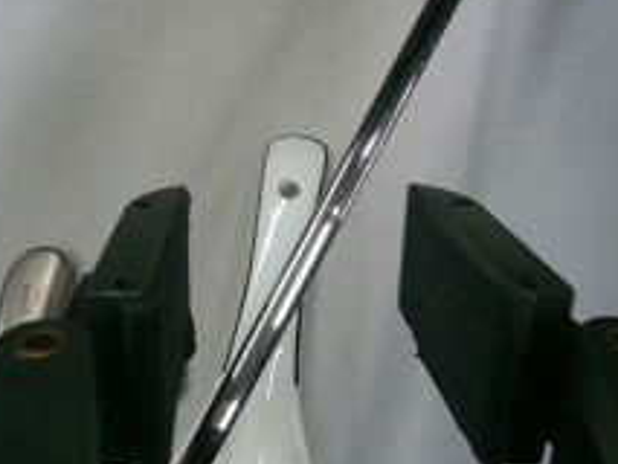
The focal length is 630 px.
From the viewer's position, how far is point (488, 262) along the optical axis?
0.080 meters

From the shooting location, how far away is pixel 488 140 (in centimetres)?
18.7

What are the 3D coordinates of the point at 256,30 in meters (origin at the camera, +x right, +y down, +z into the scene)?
(-0.017, -0.064, 0.194)

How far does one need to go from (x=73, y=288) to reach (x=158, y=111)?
0.190ft

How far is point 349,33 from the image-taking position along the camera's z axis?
7.67 inches

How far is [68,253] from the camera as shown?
17.4 cm

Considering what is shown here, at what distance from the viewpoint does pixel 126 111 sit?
0.186 meters

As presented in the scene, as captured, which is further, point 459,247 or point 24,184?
point 24,184

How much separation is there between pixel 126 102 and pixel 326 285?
3.23 inches

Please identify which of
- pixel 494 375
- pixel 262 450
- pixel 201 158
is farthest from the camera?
pixel 201 158

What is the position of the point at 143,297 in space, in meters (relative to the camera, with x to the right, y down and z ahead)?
(-0.019, 0.007, 0.071)

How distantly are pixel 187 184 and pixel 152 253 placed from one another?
103 mm

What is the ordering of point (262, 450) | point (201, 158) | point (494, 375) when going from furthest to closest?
1. point (201, 158)
2. point (262, 450)
3. point (494, 375)

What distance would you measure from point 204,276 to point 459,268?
0.102 meters

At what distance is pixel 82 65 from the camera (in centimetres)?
19.0

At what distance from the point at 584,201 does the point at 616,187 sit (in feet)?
0.034

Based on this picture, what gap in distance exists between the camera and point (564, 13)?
0.650 feet

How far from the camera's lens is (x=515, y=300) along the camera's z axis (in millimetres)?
74

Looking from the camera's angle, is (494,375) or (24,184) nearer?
(494,375)

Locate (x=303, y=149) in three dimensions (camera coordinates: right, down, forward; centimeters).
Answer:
(-0.2, -2.4, 18.1)

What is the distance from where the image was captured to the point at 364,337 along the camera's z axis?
0.171 meters

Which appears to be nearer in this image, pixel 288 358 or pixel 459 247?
pixel 459 247

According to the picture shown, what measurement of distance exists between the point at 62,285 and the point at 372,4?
0.127 metres
